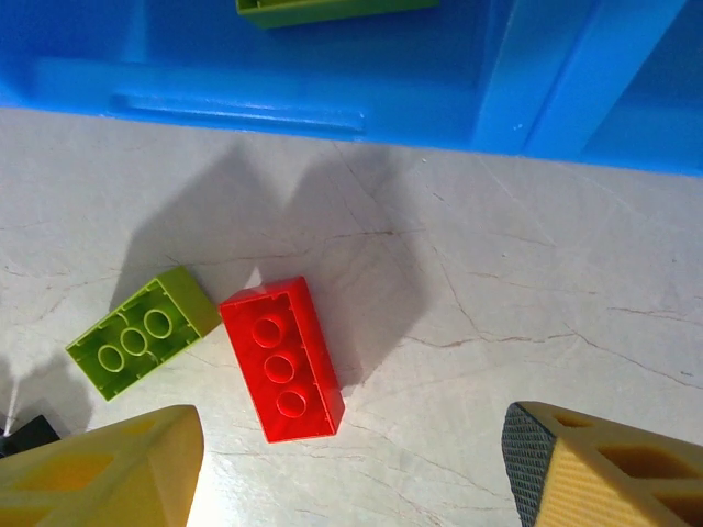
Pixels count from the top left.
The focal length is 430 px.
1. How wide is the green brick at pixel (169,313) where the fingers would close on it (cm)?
around 3.0 centimetres
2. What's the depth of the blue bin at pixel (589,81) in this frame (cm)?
around 7.8 centimetres
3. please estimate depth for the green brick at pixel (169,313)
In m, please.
around 0.178 metres
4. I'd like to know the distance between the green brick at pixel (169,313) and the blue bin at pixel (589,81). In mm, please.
around 164 millimetres
